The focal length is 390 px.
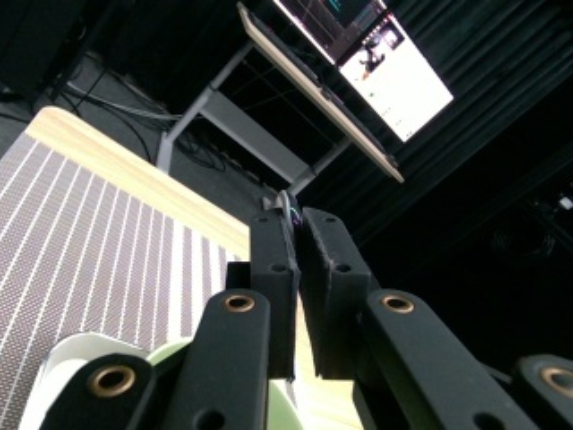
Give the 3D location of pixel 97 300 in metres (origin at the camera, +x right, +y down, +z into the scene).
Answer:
(-0.130, 0.059, 0.259)

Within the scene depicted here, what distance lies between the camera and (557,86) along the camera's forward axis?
1456mm

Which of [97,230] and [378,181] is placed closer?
[97,230]

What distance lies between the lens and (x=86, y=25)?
1308 mm

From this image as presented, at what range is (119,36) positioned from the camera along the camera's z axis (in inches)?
77.92

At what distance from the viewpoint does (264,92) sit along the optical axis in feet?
6.94

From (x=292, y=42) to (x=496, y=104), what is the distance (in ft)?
4.60

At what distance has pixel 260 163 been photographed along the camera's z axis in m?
2.57

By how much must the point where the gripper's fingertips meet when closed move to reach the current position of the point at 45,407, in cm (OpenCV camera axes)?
(-12.4, 9.1, 7.4)

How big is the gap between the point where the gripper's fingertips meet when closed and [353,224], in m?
2.77

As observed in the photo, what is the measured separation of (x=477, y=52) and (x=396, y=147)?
67.9cm

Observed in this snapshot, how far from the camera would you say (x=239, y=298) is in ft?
0.23

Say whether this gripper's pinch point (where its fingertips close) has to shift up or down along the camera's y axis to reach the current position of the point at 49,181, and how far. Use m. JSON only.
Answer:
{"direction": "up", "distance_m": 0.034}

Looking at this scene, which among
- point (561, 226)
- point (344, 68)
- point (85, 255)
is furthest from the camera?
point (344, 68)

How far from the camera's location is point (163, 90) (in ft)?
7.17

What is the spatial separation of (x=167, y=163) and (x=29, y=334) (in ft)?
5.62

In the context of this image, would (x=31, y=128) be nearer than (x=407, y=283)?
Yes

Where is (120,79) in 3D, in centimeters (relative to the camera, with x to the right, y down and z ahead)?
(-92.5, -75.5, 210.1)

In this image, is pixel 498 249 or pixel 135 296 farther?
pixel 498 249

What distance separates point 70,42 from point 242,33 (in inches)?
38.96

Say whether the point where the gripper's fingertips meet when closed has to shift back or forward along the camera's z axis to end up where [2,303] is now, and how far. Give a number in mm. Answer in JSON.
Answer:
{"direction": "forward", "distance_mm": 94}

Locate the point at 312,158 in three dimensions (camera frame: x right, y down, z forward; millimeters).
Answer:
(152, -340, 2367)

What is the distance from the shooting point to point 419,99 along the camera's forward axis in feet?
6.84

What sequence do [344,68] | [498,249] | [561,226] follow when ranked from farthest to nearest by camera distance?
[344,68]
[498,249]
[561,226]

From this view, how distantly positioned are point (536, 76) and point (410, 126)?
90.7cm

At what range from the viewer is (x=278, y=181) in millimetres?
2668

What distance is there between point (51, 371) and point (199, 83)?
7.179 ft
